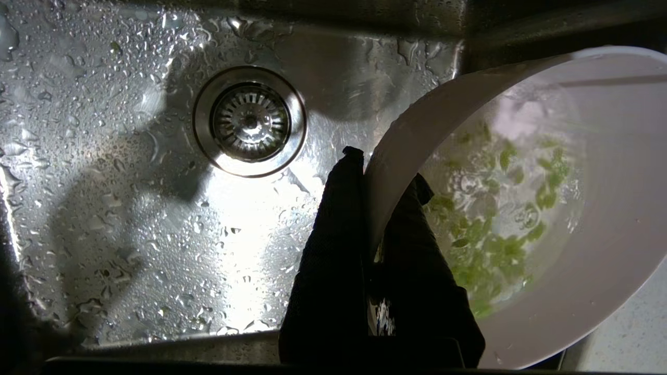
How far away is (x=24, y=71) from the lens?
12.33 inches

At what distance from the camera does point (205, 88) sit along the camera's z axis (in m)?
0.358

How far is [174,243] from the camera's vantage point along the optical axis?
39.6 centimetres

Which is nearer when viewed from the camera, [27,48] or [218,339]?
[27,48]

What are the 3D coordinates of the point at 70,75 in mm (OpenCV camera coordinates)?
(-257, -113, 324)

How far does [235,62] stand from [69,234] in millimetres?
261

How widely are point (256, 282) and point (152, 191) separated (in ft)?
0.544

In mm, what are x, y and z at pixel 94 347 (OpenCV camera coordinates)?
(-294, 187, 406)

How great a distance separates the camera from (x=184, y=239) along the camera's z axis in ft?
1.306

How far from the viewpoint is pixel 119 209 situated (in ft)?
1.217

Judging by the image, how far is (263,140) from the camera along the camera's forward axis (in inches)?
15.27

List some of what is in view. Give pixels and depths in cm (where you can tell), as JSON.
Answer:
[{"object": "wet steel sink", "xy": [104, 208], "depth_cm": 36.7}, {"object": "round drain", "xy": [248, 121], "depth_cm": 37.9}, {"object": "pale pink bowl", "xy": [600, 292]}]

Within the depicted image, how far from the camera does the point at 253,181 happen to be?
398 millimetres

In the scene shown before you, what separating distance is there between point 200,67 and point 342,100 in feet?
0.514

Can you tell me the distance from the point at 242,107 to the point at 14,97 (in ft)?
0.683

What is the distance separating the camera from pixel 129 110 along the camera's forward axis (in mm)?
345

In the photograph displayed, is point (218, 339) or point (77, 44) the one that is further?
point (218, 339)
